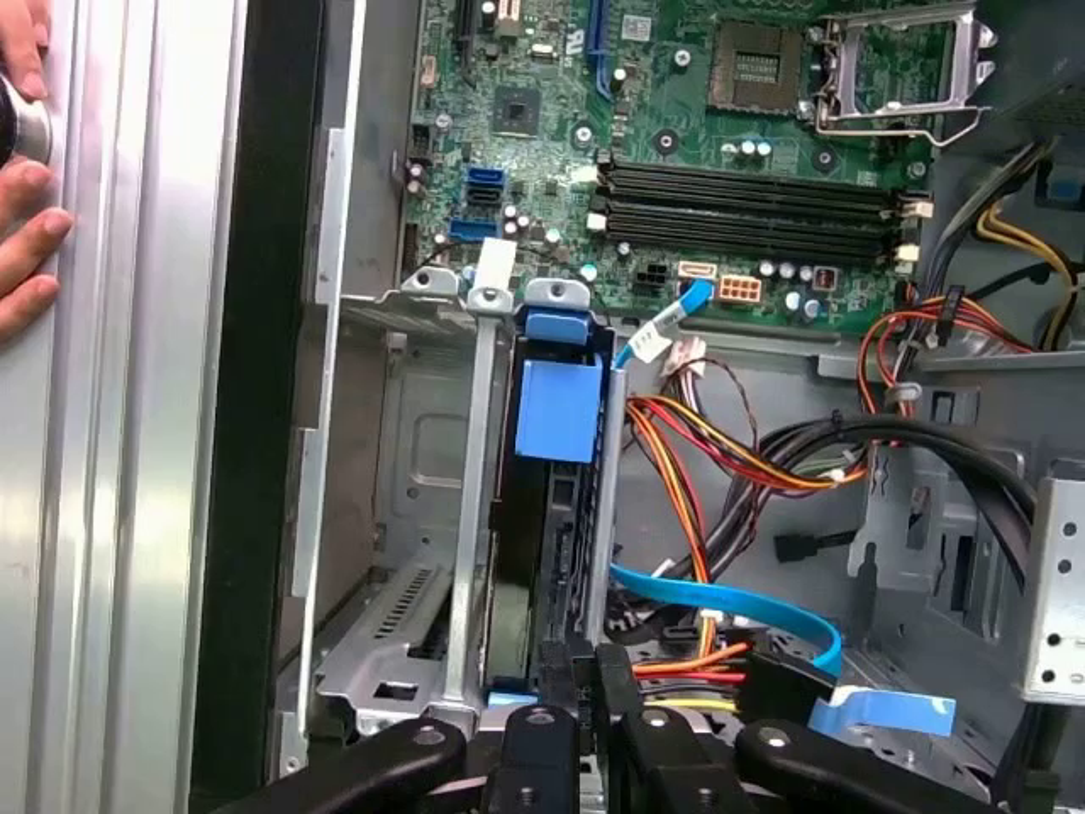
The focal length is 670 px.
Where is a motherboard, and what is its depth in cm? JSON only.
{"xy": [634, 139], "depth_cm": 31.5}
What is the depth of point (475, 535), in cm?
18.6
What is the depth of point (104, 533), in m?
0.35
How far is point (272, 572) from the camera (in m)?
0.17
